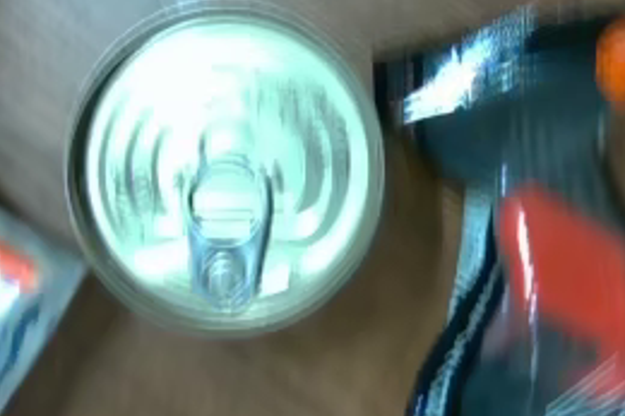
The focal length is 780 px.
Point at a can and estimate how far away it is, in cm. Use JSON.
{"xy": [224, 150], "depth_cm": 18.1}
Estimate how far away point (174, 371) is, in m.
0.21
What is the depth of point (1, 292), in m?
0.18
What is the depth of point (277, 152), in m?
0.18
